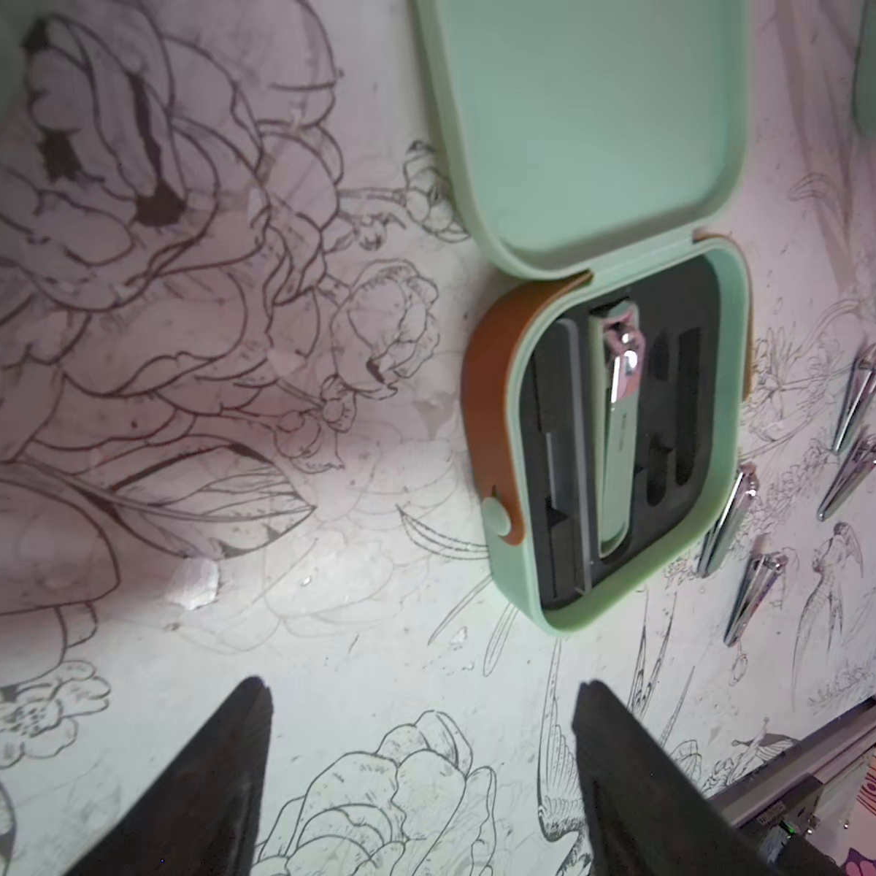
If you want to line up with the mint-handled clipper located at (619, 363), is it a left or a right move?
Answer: right
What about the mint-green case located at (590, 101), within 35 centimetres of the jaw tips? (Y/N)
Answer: Y
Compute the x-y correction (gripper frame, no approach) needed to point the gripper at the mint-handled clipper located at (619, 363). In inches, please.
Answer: right: 2.2 inches, up: 1.6 inches
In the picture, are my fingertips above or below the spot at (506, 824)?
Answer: above
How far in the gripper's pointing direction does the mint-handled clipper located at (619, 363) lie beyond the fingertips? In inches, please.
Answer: 2.9 inches
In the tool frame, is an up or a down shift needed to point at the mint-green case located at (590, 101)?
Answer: up
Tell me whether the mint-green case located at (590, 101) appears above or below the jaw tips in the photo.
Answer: above
